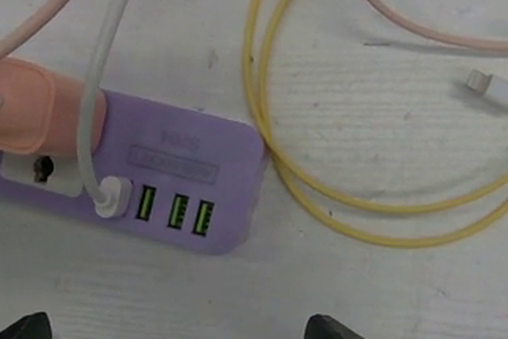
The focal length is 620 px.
From the camera's view, which way should the pink plug at (x=21, y=98) be slid if it is meant to get closer to the purple power strip at (x=186, y=169) sideways: right or left? -> right
Which of the pink plug at (x=21, y=98) or the purple power strip at (x=186, y=169) does not have the other one to its left, from the camera's view? -> the pink plug
